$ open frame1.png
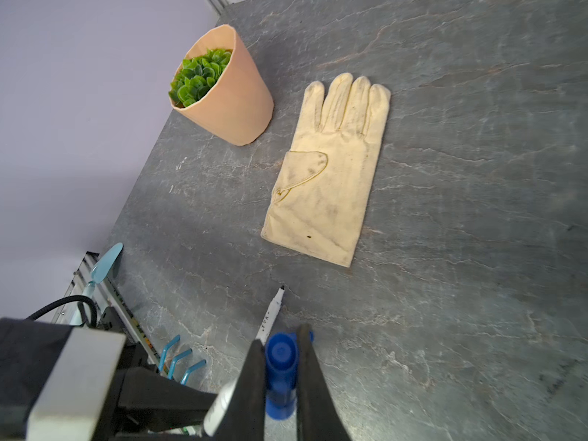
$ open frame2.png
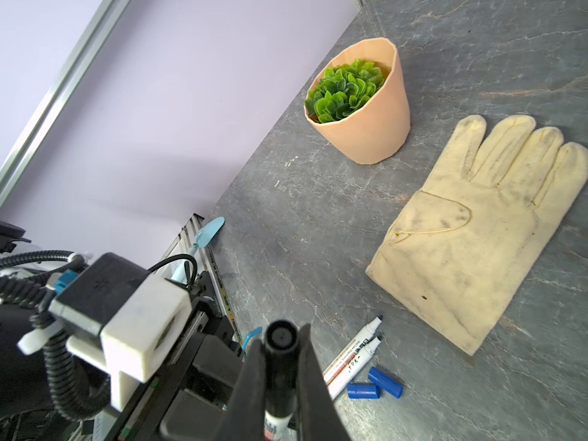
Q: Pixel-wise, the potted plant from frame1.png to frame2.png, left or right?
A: Right.
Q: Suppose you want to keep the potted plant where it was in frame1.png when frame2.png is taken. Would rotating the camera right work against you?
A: No.
